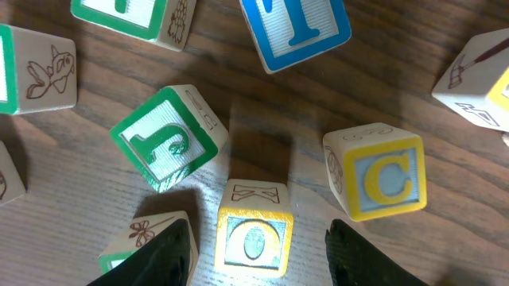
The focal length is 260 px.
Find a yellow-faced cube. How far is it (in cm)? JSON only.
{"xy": [255, 217], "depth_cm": 9.7}
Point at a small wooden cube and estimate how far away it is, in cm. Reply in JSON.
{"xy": [37, 54], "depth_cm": 9.6}
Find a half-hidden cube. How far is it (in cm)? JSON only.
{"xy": [153, 20], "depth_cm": 8.4}
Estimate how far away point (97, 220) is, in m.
0.134
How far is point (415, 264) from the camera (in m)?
0.137
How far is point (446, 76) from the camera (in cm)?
11.3
